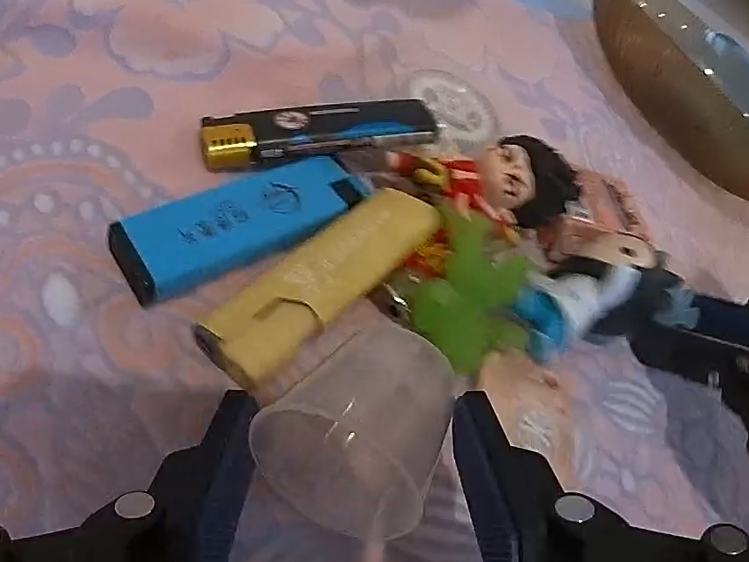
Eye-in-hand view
Prompt: Counting sideways only, which of the blurred green toy or the blue lighter at (x=236, y=230) sits farther from the left side of the frame?
Response: the blurred green toy

Prompt: A lid slides in horizontally and hides the doll only after hiding the black lighter at (x=323, y=130). From which side of the image does it enter: left or right?
Response: left

Prompt: To approach the brown bowl at (x=698, y=95), should a gripper at the image's centre head right or left in the picture?
Response: right

Prompt: If the blue lighter at (x=236, y=230) is struck on the side facing toward the doll, which way does it get knocked from the camera's view, right or left?
Response: left

Prompt: Rejecting the object shown lower in the frame, which of the blurred green toy or the black lighter at (x=323, y=130) would be chosen?
Response: the black lighter

